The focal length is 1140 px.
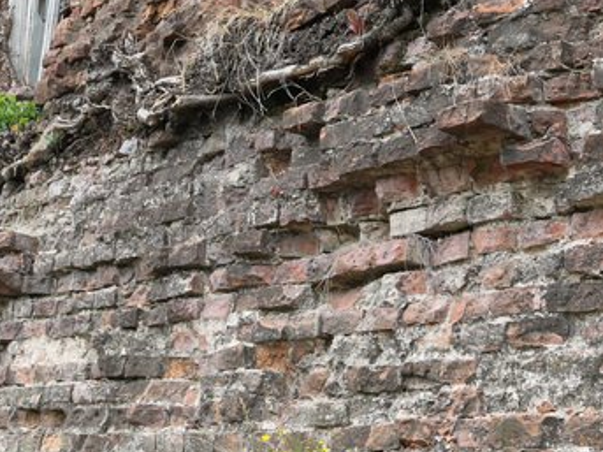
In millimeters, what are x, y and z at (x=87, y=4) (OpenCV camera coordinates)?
(-1191, -1232, 6295)

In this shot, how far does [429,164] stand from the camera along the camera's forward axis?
12.9 feet

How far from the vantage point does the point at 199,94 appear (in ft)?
16.2

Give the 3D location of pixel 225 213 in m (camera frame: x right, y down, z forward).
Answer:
(-0.31, -0.05, 4.68)

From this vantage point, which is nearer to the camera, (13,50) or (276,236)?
(276,236)

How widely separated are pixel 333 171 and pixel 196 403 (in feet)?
3.63

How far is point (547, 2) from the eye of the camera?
3.85 m

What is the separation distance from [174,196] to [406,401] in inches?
65.7

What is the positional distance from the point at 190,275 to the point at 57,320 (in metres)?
0.98

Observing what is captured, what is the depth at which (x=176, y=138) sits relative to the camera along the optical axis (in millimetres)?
5121

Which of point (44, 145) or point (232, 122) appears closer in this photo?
point (232, 122)

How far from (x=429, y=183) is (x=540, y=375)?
807mm

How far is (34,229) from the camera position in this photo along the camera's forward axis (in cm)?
582

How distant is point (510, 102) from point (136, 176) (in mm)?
2128

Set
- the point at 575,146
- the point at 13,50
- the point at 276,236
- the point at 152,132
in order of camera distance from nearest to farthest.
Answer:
the point at 575,146 < the point at 276,236 < the point at 152,132 < the point at 13,50

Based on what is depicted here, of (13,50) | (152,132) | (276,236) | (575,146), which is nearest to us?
(575,146)

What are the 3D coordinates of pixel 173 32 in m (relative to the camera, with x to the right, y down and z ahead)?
(-0.62, -0.93, 5.46)

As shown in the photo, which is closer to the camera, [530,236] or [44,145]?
[530,236]

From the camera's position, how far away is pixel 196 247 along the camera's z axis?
15.5 ft

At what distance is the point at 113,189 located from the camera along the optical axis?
17.7ft

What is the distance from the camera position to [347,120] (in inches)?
166

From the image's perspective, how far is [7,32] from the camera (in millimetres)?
7596

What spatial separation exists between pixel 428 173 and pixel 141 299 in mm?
1586
